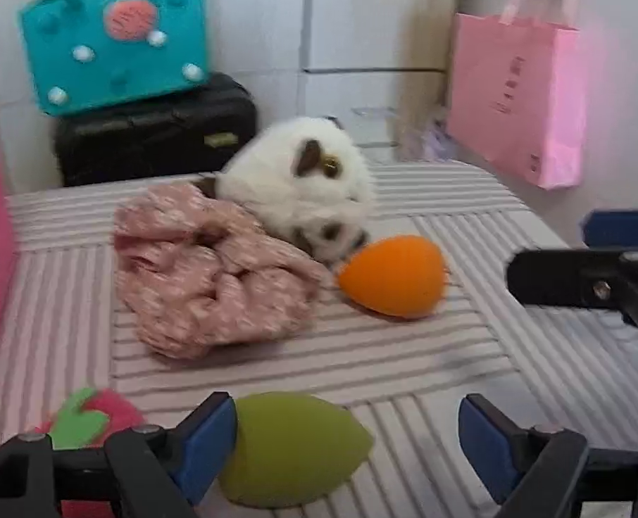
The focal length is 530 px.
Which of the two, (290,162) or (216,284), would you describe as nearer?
(216,284)

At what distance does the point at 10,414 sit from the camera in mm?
189

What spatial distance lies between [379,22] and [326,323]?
97.5 centimetres

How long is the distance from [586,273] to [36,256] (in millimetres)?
278

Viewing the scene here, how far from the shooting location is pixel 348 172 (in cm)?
25.6

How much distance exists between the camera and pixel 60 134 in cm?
77.2

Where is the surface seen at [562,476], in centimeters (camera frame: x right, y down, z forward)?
(4.2, 3.7, 7.8)

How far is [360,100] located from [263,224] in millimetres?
965

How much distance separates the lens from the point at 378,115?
1196 millimetres

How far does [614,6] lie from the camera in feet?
2.107

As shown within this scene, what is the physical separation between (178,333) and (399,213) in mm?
184

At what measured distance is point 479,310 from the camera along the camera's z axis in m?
0.269

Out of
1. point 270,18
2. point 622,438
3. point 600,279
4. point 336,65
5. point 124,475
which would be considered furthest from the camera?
point 336,65

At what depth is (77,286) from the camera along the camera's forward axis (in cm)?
25.9

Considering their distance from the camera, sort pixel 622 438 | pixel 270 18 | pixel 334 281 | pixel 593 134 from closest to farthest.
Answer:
pixel 622 438 < pixel 334 281 < pixel 593 134 < pixel 270 18

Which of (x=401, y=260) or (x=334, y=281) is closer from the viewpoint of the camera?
(x=401, y=260)

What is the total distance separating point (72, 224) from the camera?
304 millimetres

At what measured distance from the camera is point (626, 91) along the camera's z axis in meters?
0.653

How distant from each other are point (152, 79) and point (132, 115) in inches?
2.68

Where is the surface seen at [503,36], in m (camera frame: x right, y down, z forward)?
(0.318, -0.392, 0.823)

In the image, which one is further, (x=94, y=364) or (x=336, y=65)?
(x=336, y=65)

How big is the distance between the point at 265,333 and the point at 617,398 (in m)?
0.171

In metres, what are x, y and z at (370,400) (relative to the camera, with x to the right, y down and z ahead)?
(0.022, 0.059, 0.216)
